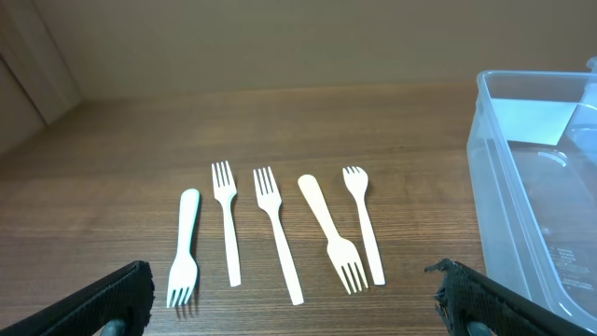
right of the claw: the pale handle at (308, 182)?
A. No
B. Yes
B.
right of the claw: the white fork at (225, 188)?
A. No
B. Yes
A.
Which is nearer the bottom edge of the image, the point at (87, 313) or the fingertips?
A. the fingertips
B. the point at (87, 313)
B.
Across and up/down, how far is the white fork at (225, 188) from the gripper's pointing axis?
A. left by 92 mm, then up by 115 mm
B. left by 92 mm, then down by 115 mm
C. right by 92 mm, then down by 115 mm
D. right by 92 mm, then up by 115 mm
B.
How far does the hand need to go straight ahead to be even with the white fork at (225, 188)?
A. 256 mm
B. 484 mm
A.
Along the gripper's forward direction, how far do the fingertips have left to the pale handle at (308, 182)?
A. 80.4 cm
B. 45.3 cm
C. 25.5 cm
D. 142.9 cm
C.
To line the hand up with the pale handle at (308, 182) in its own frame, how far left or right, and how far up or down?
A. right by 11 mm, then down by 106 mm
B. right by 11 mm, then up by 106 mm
A.
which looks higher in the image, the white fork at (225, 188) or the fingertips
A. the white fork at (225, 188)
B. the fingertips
A.
